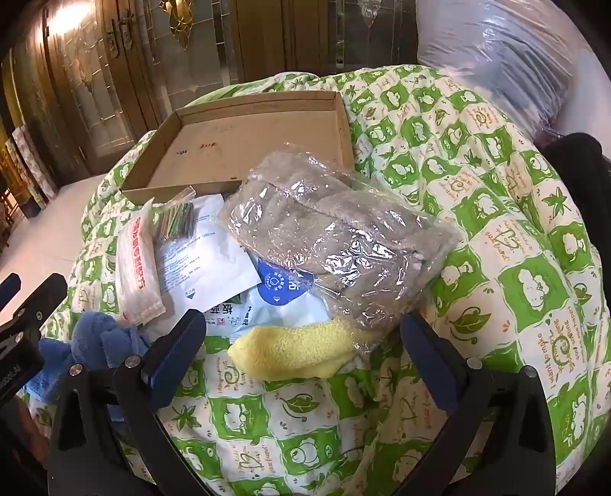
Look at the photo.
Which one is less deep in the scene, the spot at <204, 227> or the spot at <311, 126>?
The nearer one is the spot at <204, 227>.
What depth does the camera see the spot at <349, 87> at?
Roughly 31.1 centimeters.
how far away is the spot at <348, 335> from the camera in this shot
14.8 centimeters.
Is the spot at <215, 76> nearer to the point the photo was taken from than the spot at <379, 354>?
No
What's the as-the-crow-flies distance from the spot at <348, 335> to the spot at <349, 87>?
Estimated: 36.1 centimeters.
